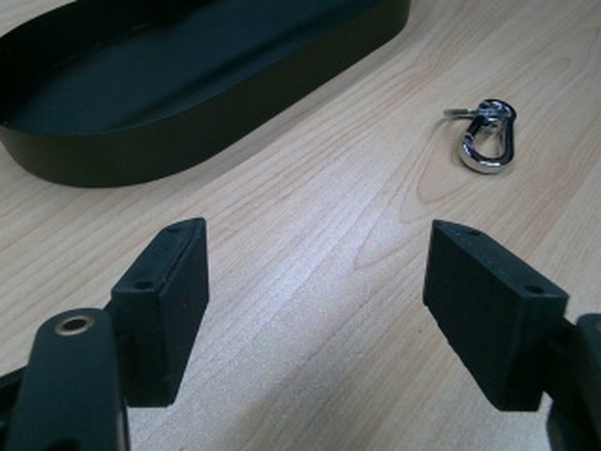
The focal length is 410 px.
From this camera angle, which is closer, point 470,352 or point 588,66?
point 470,352

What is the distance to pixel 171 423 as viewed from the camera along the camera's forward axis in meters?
0.123

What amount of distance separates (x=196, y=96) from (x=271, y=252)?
118 millimetres

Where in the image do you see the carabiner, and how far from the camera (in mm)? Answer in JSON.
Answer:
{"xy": [485, 141], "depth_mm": 202}

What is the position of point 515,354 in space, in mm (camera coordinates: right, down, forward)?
(36, 22, 71)

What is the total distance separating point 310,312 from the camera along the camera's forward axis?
0.481 feet

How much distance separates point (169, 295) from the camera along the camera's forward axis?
0.241ft

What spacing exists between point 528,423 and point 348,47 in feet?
0.667

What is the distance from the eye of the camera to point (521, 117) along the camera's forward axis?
0.701ft

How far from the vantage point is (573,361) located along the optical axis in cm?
6.5

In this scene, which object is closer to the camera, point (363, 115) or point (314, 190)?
point (314, 190)

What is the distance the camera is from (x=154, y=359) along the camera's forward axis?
0.234 ft

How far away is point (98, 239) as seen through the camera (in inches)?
6.65

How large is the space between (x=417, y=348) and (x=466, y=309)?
2.28 inches

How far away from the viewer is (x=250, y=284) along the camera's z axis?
0.154 metres

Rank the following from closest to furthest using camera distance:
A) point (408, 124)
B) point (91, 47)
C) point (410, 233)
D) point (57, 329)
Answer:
point (57, 329) → point (410, 233) → point (408, 124) → point (91, 47)

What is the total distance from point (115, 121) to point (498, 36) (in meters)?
0.242

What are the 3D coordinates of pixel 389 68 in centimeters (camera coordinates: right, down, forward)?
(5.3, -9.4, 24.7)
